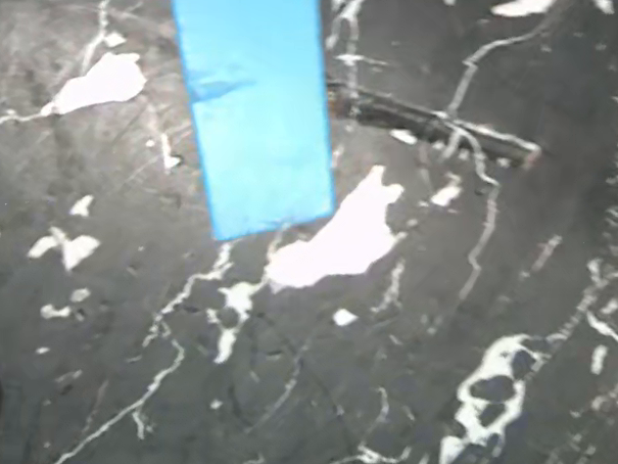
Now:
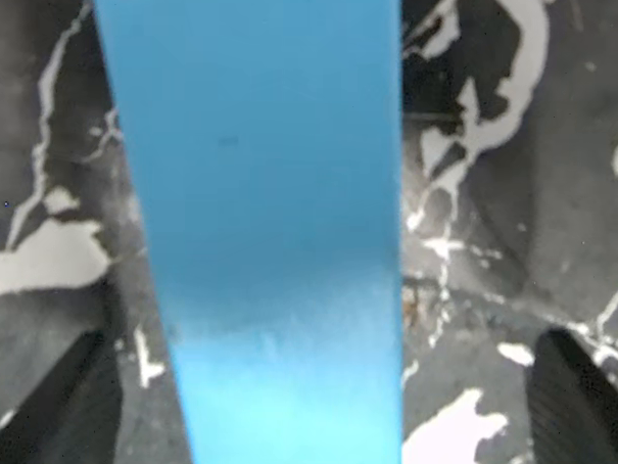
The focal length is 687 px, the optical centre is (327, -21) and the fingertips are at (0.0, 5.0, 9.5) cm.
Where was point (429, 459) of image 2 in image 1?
[354, 220]
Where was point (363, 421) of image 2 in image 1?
[308, 151]
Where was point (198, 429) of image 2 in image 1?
[211, 167]
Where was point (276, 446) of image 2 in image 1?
[263, 160]
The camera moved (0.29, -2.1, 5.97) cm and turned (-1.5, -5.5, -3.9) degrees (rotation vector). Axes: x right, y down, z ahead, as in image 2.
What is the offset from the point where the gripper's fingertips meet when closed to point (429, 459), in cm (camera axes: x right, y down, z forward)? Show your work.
Same point in image 1: (354, 220)
Lens distortion: small
Without the rotation = (354, 220) rotated by (1.5, 5.5, 3.9) degrees = (404, 205)
Disparity in y = 205 - 459 = -254 px
Pixels from centre = 205 - (-21) = 226 px
Depth = (focal length × move down - pixels from centre × move ahead) / disparity = (687 × (-2.1) - 226 × 5.97) / (-254) = (-1442.7 - 1349.22) / (-254) = -2791.92 / (-254) = 11.0 cm
Right of the camera ≈ 1.6 cm
Down from the camera ≈ 7.2 cm
From the fingertips = (right, down, depth) - fingertips = (1.6, 7.2, 11.0) - (0.0, 5.0, 9.5) = (1.6, 2.2, 1.5) cm
Between the fingers? no
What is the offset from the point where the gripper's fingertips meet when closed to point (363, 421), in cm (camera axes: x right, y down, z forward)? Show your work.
Same point in image 1: (308, 151)
Lens distortion: small
Without the rotation = (308, 151) rotated by (1.5, 5.5, 3.9) degrees = (363, 133)
Disparity in y = 133 - 421 = -288 px
Pixels from centre = 133 - (-21) = 154 px
Depth = (focal length × move down - pixels from centre × move ahead) / disparity = (687 × (-2.1) - 154 × 5.97) / (-288) = (-1442.7 - 919.38) / (-288) = -2362.08 / (-288) = 8.2 cm
Right of the camera ≈ 0.4 cm
Down from the camera ≈ 4.9 cm
From the fingertips = (right, down, depth) - fingertips = (0.4, 4.9, 8.2) - (0.0, 5.0, 9.5) = (0.4, -0.1, -1.3) cm
Between the fingers? yes
